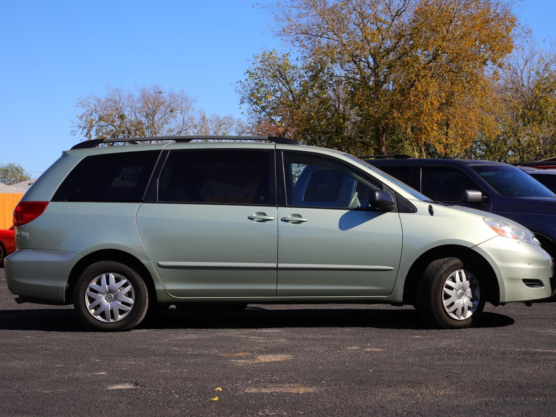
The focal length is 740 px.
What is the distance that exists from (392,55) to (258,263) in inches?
1075

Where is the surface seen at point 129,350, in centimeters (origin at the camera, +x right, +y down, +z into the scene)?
(-122, 117, 607)

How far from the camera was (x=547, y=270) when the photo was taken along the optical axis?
7128mm

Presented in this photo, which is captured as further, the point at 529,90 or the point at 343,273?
the point at 529,90

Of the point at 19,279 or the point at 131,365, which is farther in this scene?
the point at 19,279

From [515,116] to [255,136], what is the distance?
4953 cm

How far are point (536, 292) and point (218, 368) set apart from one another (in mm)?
3390

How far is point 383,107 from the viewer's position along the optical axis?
106 feet

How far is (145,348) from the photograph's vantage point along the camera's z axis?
20.1 ft

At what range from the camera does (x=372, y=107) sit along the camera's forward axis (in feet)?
107

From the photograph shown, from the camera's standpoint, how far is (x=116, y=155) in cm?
735

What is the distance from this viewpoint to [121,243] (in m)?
6.97

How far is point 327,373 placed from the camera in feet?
16.9

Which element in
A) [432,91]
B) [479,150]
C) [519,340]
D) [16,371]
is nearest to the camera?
[16,371]

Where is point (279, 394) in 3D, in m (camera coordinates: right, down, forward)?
(0.01, 1.15, 4.57)

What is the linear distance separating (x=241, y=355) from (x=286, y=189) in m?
1.89

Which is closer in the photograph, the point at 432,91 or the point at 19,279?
the point at 19,279

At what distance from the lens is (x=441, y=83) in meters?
32.9

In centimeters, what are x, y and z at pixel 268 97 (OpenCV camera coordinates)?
(-59, -721, 4781)

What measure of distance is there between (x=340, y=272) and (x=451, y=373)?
2.01 metres

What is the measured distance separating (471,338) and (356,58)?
2760cm

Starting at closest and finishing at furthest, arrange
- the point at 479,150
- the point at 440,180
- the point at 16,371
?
the point at 16,371 → the point at 440,180 → the point at 479,150

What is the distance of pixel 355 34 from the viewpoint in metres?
33.2
